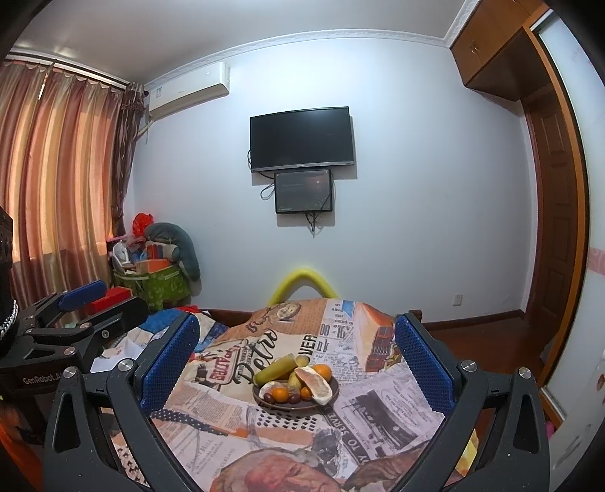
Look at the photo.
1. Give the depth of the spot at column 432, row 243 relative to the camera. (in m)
around 1.51 m
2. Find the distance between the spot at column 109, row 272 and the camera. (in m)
around 1.54 m
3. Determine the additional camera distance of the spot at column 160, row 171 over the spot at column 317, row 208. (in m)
around 0.26 m
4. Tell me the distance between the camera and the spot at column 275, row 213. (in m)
around 1.69 m
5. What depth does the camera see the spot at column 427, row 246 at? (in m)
around 1.52 m
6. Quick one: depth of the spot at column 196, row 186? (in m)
around 1.76 m
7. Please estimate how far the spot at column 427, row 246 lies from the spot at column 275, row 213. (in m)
around 1.15 m
